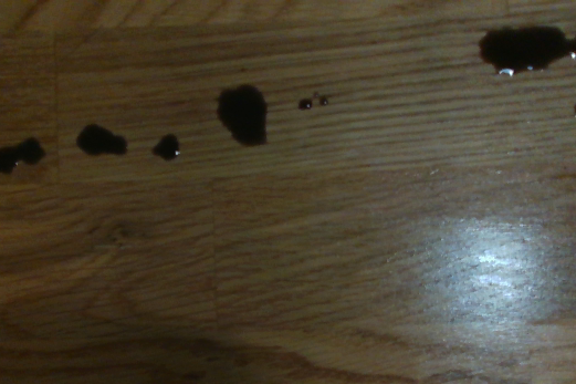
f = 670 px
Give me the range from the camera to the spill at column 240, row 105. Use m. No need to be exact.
Around 0.23 metres.
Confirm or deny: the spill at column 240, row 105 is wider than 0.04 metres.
No.
